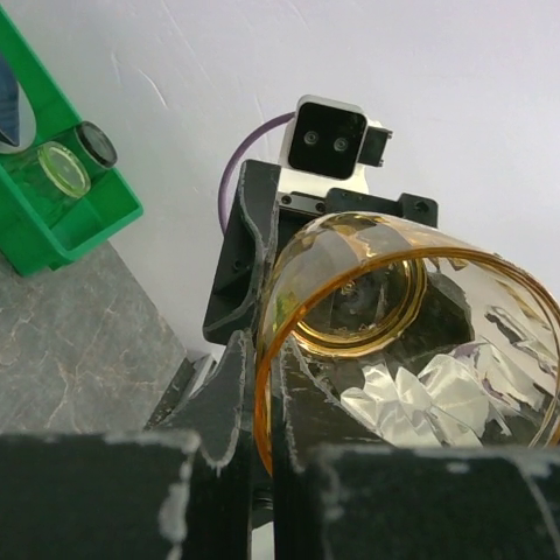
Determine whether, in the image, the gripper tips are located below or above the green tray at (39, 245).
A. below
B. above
A. below
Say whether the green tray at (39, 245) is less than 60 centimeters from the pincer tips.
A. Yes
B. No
A. Yes
